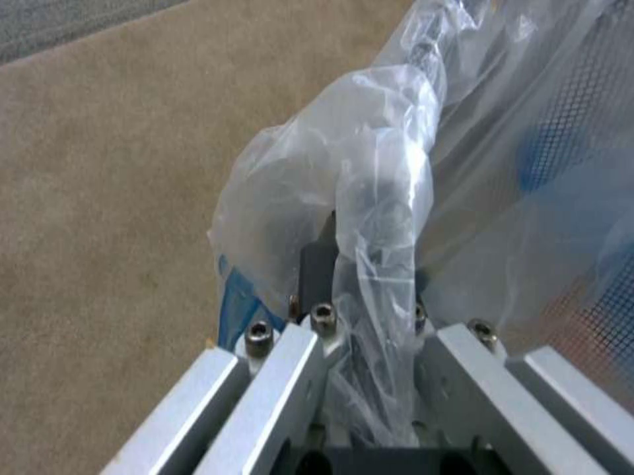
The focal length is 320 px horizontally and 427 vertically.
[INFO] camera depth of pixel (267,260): 6.2 inches
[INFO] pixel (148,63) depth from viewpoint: 24.0 inches
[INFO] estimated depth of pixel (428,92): 5.0 inches
